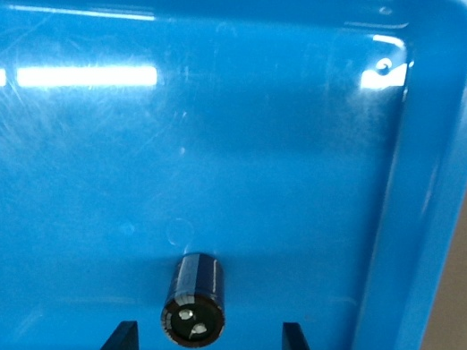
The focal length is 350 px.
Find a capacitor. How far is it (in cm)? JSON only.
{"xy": [194, 300], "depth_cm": 16.1}
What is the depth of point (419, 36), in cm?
15.9
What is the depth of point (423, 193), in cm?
17.2
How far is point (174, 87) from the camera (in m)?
0.172
